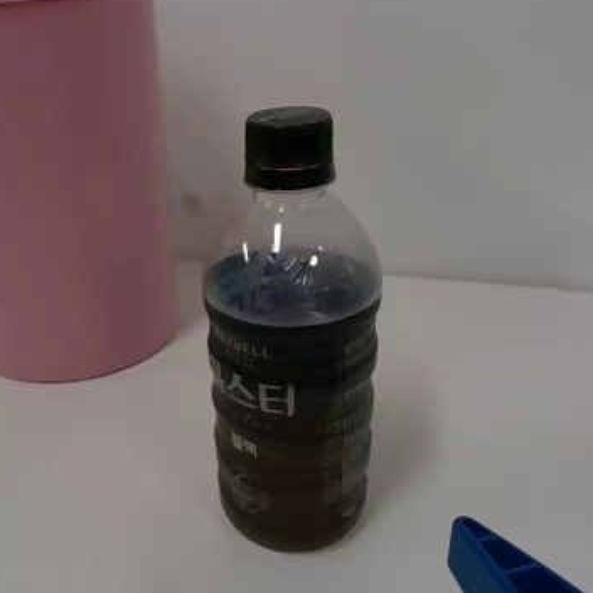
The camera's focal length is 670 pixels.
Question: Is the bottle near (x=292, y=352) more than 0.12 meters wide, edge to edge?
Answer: Nope

